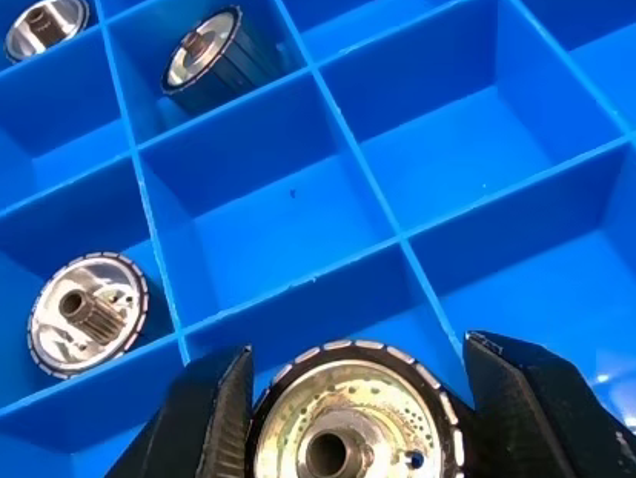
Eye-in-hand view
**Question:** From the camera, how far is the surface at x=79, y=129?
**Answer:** That's 21.5 cm.

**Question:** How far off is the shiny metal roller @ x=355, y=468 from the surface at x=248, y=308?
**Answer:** Approximately 4.8 cm.

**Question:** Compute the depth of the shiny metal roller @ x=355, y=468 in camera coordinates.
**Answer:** Roughly 9.0 cm from the viewpoint.

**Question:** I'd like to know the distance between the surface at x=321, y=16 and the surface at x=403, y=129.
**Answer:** 5.6 cm or so.

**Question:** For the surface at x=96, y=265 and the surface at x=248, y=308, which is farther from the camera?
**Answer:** It would be the surface at x=96, y=265.

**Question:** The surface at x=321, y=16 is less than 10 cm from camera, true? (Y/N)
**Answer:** N

